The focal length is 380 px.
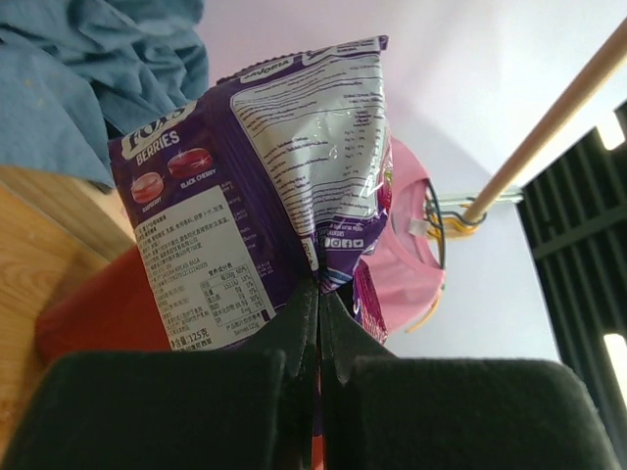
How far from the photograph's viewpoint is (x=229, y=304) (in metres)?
0.138

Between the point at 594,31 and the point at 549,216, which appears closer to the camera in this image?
the point at 594,31

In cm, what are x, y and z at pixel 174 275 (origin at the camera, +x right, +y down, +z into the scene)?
(-5.3, 1.4, 14.1)

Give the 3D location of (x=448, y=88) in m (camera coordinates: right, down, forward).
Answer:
(0.224, -0.261, 0.661)

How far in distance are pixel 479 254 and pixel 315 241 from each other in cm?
91.0

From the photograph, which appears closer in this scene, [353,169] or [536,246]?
[353,169]

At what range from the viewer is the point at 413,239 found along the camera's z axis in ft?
2.228

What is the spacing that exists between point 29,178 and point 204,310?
0.234 metres

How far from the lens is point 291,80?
141mm

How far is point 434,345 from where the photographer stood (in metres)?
0.902

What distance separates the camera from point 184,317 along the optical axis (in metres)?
0.140

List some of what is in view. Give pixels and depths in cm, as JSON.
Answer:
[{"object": "purple berry-candy packet", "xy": [255, 197], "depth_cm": 13.8}]

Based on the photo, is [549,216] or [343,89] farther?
[549,216]

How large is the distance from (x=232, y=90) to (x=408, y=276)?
21.50 inches

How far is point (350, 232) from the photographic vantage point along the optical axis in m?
0.132

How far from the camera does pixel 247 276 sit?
0.453 feet

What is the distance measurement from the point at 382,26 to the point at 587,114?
19.33 inches

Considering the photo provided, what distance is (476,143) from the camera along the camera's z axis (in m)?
0.841
